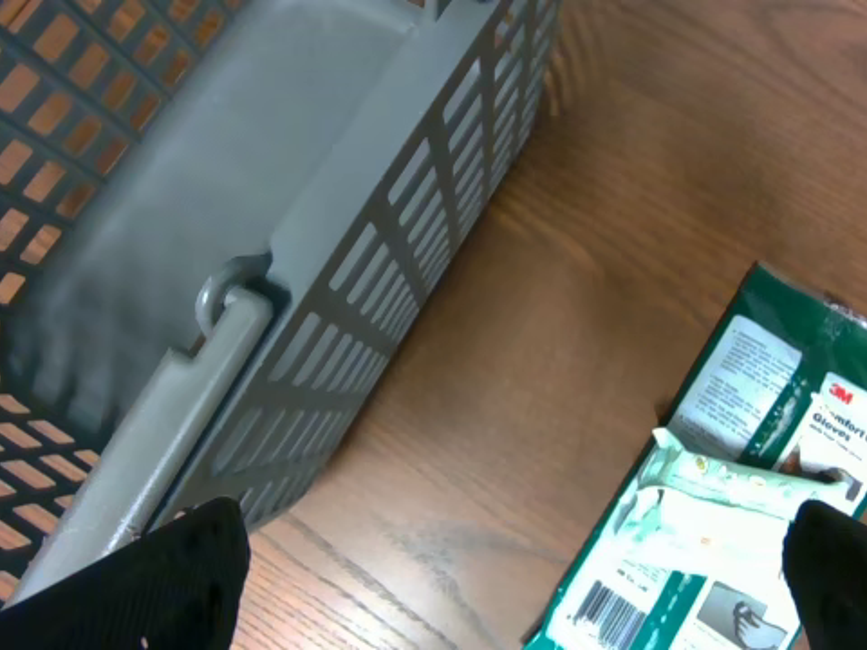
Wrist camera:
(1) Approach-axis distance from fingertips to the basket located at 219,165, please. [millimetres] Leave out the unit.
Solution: 348
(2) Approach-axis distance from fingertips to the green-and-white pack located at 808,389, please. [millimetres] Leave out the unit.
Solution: 254
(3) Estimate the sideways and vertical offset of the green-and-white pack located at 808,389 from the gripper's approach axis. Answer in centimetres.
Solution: right 19.4, down 13.3
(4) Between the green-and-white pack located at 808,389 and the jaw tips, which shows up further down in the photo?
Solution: the jaw tips
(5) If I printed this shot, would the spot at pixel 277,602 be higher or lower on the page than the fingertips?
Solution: lower
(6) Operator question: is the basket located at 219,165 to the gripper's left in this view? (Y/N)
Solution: Y
